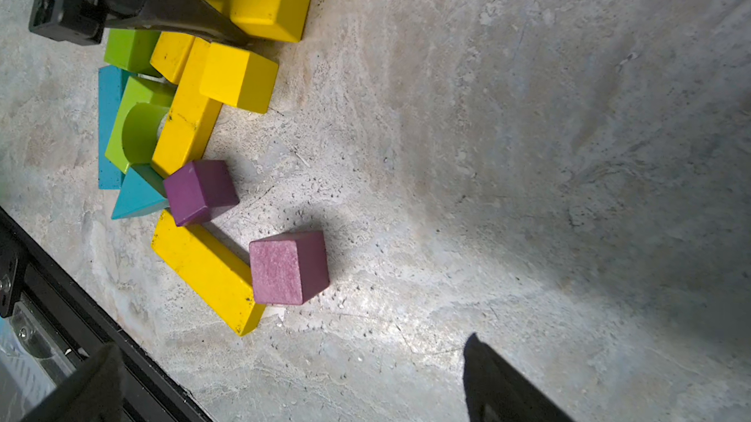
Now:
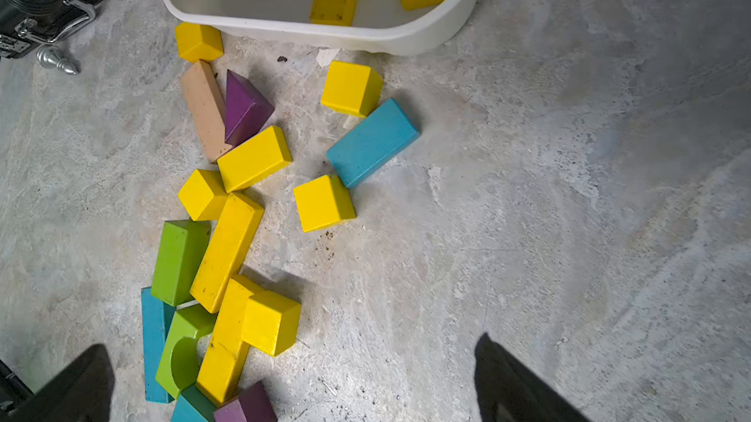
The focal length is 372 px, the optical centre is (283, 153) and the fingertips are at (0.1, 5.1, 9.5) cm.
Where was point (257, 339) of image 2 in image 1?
[219, 90]
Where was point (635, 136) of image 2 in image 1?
out of view
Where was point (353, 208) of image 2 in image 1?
out of view
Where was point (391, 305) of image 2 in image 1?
[392, 48]
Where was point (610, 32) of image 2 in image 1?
out of view
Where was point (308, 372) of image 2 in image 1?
[279, 144]
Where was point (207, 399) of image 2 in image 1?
[160, 175]
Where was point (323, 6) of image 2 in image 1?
out of view
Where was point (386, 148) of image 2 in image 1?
out of view
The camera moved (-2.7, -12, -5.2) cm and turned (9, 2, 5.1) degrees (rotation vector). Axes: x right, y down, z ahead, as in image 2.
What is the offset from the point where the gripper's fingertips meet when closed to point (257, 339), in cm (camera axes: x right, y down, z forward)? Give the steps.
In image 1: (219, 90)
Lens distortion: small, but non-square pixels can throw off triangulation
Estimated depth ≈ 26.4 cm
Right of the camera ≈ -1.9 cm
Down from the camera ≈ 12.3 cm
From the fingertips = (right, down, depth) - fingertips = (-1.9, 12.3, 26.4) - (0.1, 5.1, 9.5) = (-2.0, 7.2, 16.9) cm
Between the fingers? no
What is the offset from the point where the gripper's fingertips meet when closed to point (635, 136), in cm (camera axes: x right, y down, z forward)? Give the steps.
In image 1: out of view, so can't triangulate
Estimated depth ≈ 20.3 cm
Right of the camera = (x - centre x) × depth / focal length = (635 - 283) × 20.3 / 372 = 19.2 cm
Down from the camera = (y - centre y) × depth / focal length = (136 - 153) × 20.3 / 372 = -0.9 cm
From the fingertips = (right, down, depth) - fingertips = (19.2, -0.9, 20.3) - (0.1, 5.1, 9.5) = (19.1, -6.0, 10.8) cm
Between the fingers? no
